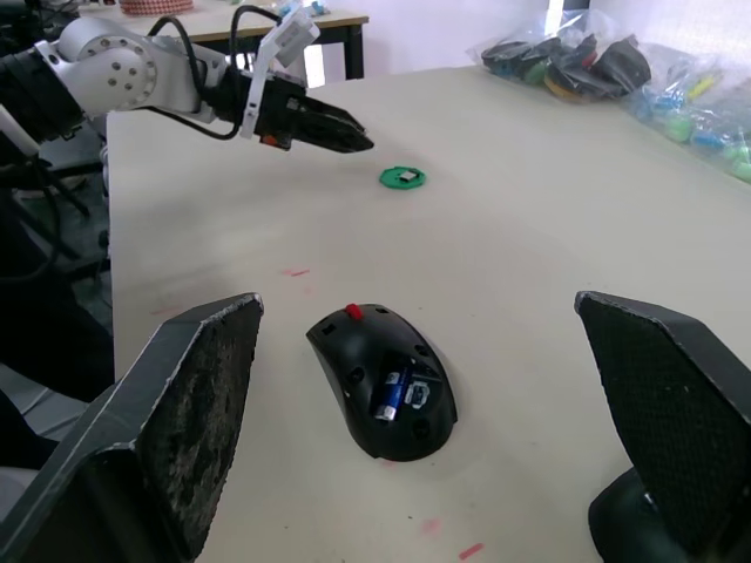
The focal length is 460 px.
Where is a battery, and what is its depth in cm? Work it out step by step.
Location: (394, 386)
Edges: (383, 420), (400, 370)
Span in pixels = √((400 - 383)² + (420 - 370)²) = 53 px
True span ≈ 2.7 cm
Depth = focal length × true span / span in pixels = 460 × 2.7 / 53 = 23.4 cm
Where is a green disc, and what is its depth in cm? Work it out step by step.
Location: (400, 176)
Edges: (380, 178), (425, 178)
Span in pixels = 425 - 380 = 45 px
True span ≈ 4.5 cm
Depth = focal length × true span / span in pixels = 460 × 4.5 / 45 = 46.0 cm
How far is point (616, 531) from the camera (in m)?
0.183
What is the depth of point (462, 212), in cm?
41.2
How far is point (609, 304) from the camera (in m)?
0.089
